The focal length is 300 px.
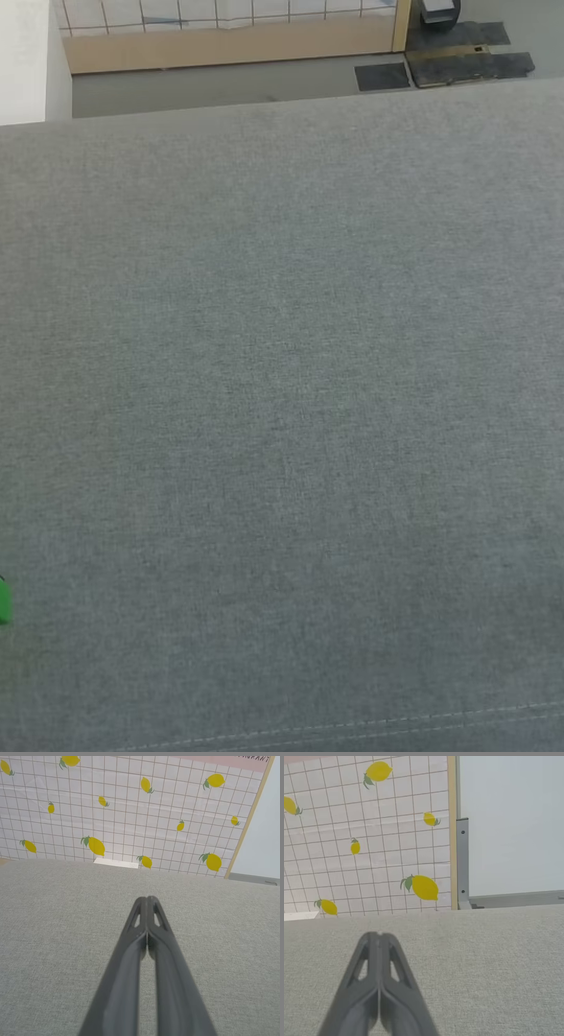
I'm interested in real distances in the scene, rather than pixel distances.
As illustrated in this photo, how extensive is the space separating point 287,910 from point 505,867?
2.482ft

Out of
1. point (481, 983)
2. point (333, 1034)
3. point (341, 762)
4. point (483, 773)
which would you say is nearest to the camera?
point (333, 1034)

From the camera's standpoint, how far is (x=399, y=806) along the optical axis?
0.88 m

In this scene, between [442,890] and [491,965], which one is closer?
[491,965]

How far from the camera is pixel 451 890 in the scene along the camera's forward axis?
0.99m

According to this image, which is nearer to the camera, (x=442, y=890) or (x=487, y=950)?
(x=487, y=950)

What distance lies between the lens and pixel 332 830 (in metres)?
0.91

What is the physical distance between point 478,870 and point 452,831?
213 millimetres

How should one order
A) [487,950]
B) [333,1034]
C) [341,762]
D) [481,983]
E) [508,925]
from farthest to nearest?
[341,762]
[508,925]
[487,950]
[481,983]
[333,1034]

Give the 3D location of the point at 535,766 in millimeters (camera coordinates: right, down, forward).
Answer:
(311, -365, 953)

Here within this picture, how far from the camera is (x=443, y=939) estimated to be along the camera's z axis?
0.40 metres

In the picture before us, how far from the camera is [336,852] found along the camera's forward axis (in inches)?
36.84

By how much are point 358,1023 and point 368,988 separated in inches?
0.44

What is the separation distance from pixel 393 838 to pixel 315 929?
52.8cm

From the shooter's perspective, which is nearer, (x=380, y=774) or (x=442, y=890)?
(x=380, y=774)

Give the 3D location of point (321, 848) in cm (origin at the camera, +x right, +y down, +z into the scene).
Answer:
(-31.6, -15.0, 92.9)

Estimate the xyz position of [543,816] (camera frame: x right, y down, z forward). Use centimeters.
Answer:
(35.5, -23.6, 101.2)

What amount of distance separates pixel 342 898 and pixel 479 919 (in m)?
0.65

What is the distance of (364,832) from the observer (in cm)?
91.1

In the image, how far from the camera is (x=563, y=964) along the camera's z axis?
1.120 ft

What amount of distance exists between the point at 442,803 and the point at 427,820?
0.189ft

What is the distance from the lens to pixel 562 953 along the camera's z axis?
361 mm

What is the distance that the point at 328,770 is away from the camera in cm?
84.2
